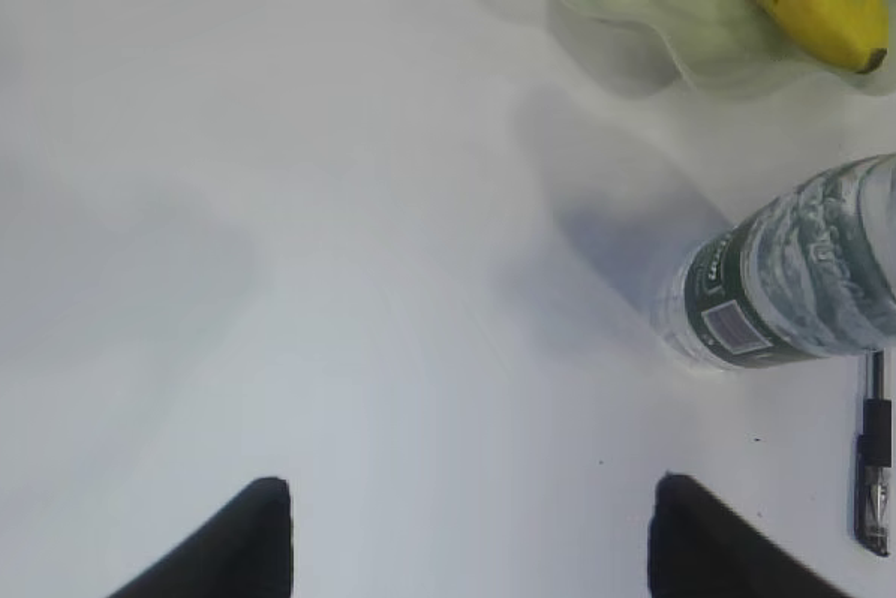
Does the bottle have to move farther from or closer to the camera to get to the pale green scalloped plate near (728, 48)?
farther
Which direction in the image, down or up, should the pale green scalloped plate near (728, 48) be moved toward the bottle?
down
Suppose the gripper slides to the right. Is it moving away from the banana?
nope
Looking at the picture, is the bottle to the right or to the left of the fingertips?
right
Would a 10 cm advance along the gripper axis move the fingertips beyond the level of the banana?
nope
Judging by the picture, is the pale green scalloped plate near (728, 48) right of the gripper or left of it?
right
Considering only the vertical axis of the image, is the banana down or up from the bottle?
up
